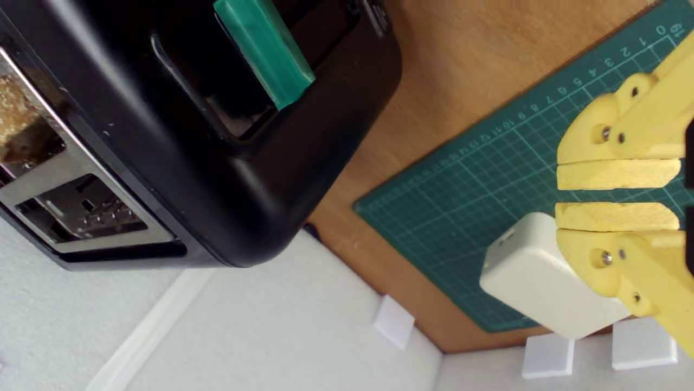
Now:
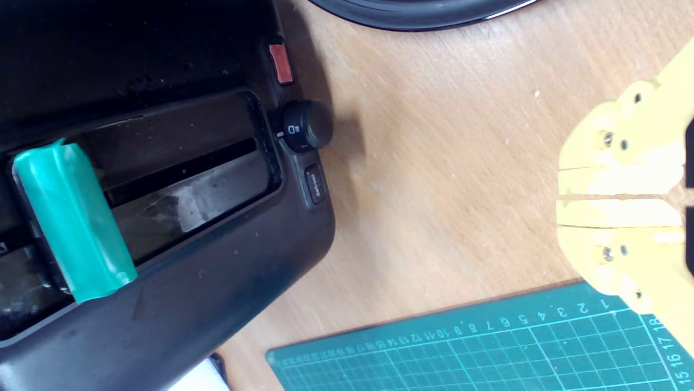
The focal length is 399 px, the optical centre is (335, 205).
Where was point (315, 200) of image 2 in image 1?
[385, 30]
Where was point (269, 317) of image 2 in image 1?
[348, 173]
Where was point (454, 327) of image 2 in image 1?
[518, 113]
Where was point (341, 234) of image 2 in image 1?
[406, 67]
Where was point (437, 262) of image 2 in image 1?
[496, 60]
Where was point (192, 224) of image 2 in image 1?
[315, 55]
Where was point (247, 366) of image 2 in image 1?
[337, 224]
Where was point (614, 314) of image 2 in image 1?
[651, 45]
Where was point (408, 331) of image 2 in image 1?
[477, 134]
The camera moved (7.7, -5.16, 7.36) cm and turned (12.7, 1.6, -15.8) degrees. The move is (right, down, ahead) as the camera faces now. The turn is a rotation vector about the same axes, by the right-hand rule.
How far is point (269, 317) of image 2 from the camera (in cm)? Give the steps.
Same point in image 1: (348, 173)
Lens distortion: small
Without the rotation = (348, 173) rotated by (-12.7, -1.6, 15.8) degrees = (333, 264)
Disparity in x = 333 − 269 = 64 px
Pixels from centre = 333 − 335 = -2 px
Depth = (focal length × move right − pixels from centre × move ahead) / disparity = (399 × 7.7 − (-2) × 7.36) / 64 = (3072.3 − (-14.72)) / 64 = 3087.02 / 64 = 48.2 cm
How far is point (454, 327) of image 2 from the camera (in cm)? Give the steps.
Same point in image 1: (518, 113)
Lens distortion: small
Without the rotation = (518, 113) rotated by (-12.7, -1.6, 15.8) degrees = (508, 253)
Disparity in y = 253 − 327 = -74 px
Pixels from centre = 253 − 205 = 48 px
Depth = (focal length × move down − pixels from centre × move ahead) / disparity = (399 × (-5.16) − 48 × 7.36) / (-74) = (-2058.84 − 353.28) / (-74) = -2412.12 / (-74) = 32.6 cm
